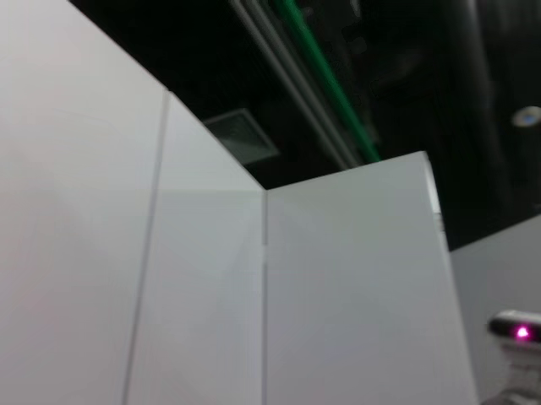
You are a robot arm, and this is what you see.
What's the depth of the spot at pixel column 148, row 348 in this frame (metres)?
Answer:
Approximately 0.75 metres.
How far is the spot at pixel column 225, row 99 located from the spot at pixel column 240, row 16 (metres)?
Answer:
Approximately 0.65 metres.
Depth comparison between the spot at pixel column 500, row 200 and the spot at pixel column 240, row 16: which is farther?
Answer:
The spot at pixel column 500, row 200.
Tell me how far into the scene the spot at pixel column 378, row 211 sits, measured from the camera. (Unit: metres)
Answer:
Approximately 1.11 metres.
